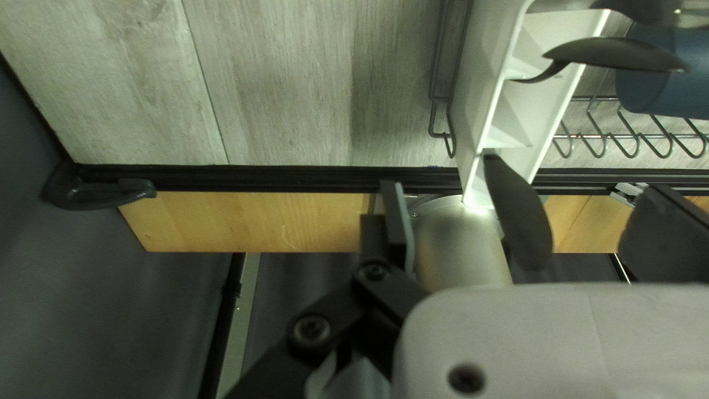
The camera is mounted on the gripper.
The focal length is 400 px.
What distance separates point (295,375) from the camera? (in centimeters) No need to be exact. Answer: 9 cm
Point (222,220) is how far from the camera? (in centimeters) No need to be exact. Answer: 47 cm
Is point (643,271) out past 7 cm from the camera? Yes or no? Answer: yes
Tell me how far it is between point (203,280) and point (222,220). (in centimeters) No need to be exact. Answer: 21 cm
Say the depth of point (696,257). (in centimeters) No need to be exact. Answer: 12 cm
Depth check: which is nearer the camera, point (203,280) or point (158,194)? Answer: point (158,194)
